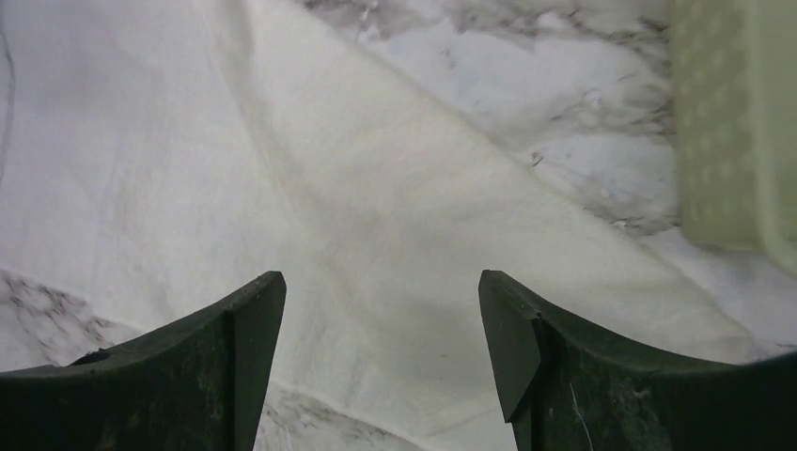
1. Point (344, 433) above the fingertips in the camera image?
no
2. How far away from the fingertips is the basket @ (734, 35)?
about 0.156 m
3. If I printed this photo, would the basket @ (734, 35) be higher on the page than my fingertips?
yes
